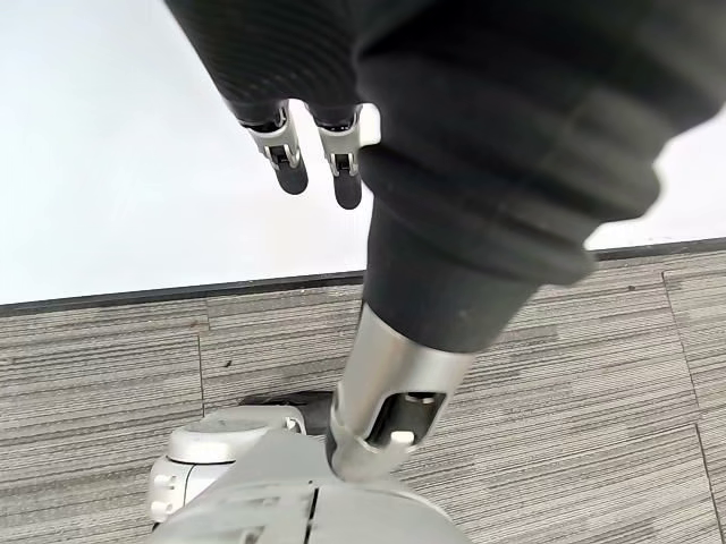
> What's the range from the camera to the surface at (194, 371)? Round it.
About 20 inches from the camera.
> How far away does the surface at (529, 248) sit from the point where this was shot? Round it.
About 2 inches.
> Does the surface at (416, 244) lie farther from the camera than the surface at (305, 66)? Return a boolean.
False
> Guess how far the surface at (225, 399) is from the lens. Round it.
The surface at (225, 399) sits about 20 inches away.
